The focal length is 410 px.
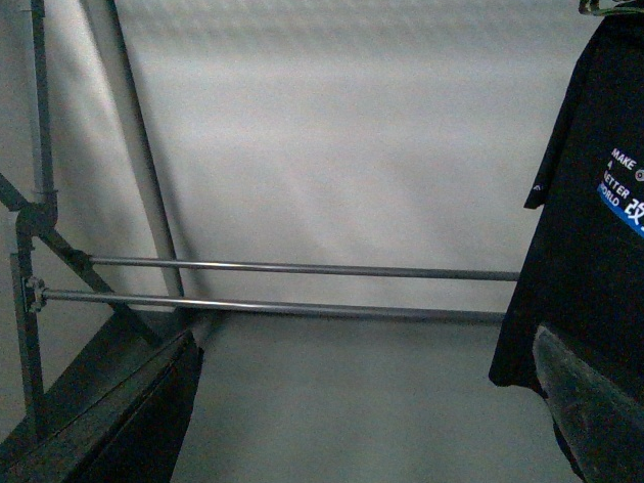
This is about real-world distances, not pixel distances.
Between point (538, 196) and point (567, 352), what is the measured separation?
2.407 ft

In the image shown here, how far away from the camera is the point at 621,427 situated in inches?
2.84

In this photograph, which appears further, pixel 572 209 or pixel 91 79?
pixel 91 79

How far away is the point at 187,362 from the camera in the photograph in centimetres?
9.3

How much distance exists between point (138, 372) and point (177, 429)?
0.017 m

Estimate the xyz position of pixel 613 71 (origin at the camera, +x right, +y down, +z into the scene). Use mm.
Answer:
(418, -244, 578)

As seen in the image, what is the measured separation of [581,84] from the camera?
62.9 cm

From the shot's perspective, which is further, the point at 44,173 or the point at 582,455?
the point at 44,173

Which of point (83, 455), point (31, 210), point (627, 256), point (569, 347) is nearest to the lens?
point (83, 455)

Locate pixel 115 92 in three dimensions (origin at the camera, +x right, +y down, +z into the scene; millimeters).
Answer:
(-537, -386, 1053)

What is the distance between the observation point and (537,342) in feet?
0.317

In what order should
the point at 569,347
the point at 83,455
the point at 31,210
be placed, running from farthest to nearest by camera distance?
the point at 31,210 → the point at 569,347 → the point at 83,455

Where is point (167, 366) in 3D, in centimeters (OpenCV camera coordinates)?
(-3.2, 2.6, 8.5)

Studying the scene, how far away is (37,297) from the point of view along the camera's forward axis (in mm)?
916

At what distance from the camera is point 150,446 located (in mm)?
78

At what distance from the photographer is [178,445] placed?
0.289 feet

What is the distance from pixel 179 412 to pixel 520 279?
80.2 centimetres

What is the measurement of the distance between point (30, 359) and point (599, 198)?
1.171m

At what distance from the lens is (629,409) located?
0.070m

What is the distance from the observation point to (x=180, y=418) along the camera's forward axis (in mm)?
90

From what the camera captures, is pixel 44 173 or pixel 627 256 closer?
pixel 627 256

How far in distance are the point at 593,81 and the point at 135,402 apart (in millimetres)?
749
